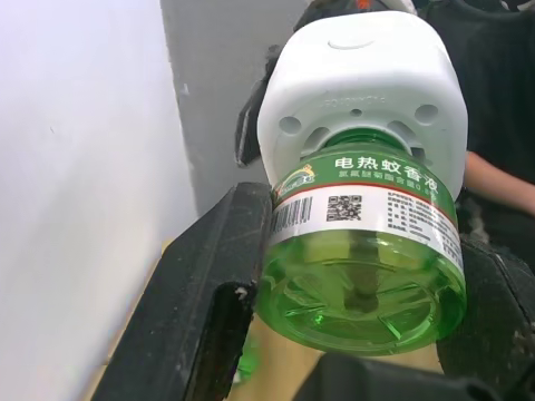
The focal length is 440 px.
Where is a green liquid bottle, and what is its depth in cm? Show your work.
Location: (362, 280)
Opposite edges: (272, 229), (461, 256)
Size in the image = √((461 − 272)² + (256 − 229)²) = 191 px
True size ≈ 3.3 cm
Depth = focal length × true size ÷ size in the image = 440 × 3.3 ÷ 191 = 7.6 cm
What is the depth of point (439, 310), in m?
0.08
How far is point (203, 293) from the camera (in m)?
0.06
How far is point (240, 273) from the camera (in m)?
0.06
